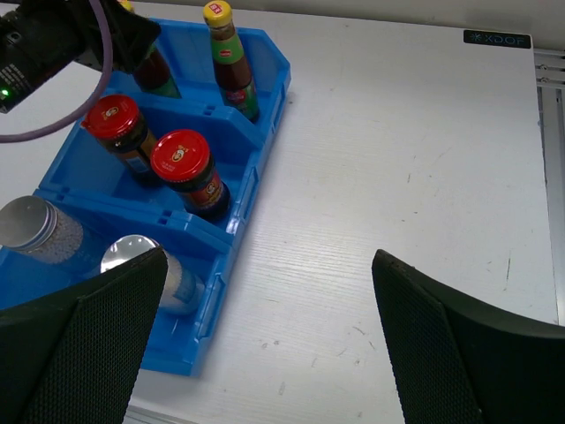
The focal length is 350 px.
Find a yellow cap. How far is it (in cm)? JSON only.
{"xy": [221, 17], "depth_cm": 39.0}
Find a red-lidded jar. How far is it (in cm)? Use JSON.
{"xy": [181, 158], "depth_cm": 37.7}
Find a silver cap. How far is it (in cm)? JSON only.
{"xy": [28, 218], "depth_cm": 34.5}
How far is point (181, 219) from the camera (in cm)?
37.7
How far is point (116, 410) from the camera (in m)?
0.106
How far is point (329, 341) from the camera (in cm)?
42.1
